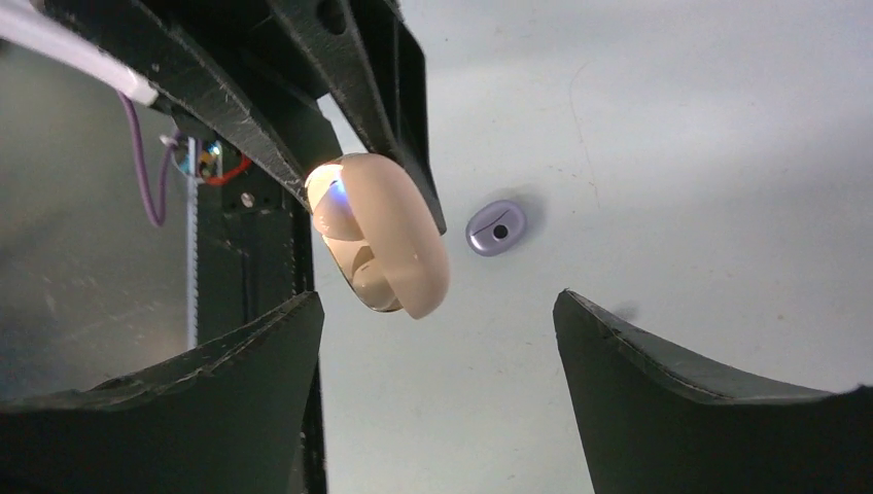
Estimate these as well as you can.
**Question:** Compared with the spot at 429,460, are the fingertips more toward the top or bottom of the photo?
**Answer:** Top.

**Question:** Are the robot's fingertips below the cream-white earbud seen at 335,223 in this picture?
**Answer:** Yes.

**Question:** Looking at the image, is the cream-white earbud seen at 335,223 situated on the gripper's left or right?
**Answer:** Left!

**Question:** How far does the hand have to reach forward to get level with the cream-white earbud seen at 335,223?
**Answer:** Approx. 0.8 centimetres.

